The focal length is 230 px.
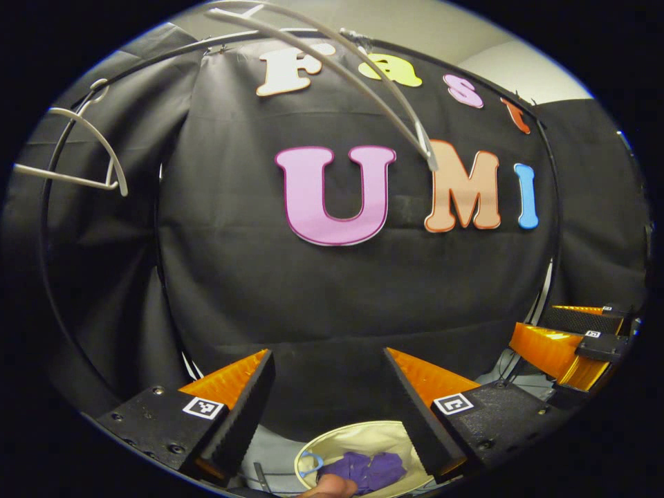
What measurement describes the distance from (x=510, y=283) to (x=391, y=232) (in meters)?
0.457

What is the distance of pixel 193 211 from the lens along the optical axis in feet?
1.461

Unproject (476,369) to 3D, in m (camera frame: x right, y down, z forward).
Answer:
(0.496, 0.456, 0.519)

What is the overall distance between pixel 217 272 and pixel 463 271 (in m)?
0.657

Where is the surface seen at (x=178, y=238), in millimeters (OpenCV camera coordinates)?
(-367, -31, 439)

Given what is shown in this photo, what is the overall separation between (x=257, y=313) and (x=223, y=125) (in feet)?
1.905

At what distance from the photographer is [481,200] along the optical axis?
528 mm

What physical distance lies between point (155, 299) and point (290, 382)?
448 mm

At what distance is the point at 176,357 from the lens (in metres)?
0.399

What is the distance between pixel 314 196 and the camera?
50.6 cm

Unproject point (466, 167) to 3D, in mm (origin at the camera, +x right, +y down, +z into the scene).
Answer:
(390, -267, 512)

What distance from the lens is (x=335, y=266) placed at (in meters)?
0.527

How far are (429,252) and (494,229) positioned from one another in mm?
262

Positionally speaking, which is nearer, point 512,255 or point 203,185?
point 203,185

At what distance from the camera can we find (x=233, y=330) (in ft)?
1.561

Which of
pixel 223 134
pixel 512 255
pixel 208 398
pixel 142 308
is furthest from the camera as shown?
pixel 512 255

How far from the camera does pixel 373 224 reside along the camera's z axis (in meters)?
0.521

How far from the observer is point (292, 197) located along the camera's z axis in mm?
501

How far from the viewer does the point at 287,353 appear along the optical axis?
515 mm

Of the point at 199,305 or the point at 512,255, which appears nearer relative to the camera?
the point at 199,305

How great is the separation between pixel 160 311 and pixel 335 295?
45.4cm

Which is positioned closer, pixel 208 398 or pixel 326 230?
pixel 208 398

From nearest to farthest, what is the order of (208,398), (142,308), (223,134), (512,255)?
(208,398)
(142,308)
(223,134)
(512,255)
